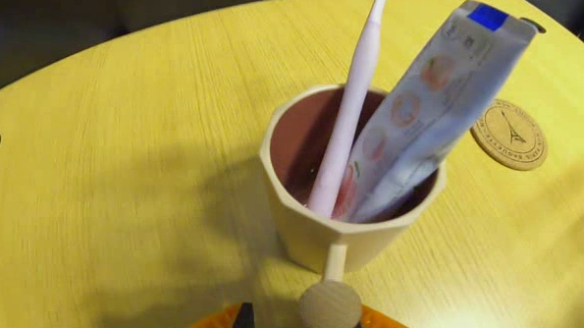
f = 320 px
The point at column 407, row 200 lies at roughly 12 centimetres from the camera.
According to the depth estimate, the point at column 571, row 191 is 21 centimetres from the camera.
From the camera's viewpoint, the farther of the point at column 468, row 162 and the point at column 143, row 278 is the point at column 468, row 162.
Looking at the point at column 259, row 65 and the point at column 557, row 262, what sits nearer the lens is the point at column 557, row 262.
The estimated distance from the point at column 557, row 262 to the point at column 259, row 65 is 34 centimetres.
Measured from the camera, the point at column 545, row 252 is 18 centimetres away.
